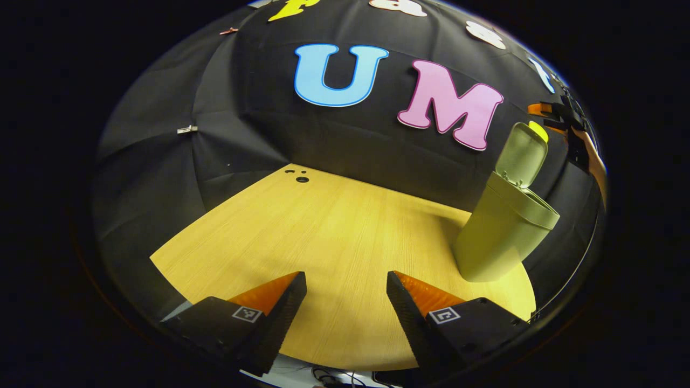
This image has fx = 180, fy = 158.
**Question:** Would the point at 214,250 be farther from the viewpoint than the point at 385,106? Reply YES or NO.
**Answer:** NO.

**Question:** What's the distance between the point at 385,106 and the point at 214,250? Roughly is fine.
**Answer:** They're about 69 centimetres apart.

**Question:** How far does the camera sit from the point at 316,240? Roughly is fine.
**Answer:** About 41 centimetres from the camera.

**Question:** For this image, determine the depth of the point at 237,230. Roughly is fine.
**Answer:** About 37 centimetres.

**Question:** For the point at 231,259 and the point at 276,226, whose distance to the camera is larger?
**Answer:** That would be the point at 276,226.

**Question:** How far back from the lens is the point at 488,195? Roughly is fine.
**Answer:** Estimated at 33 centimetres.

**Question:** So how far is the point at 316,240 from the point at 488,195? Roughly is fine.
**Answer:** Roughly 46 centimetres in a straight line.

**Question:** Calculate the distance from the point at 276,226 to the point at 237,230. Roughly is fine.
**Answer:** About 11 centimetres apart.

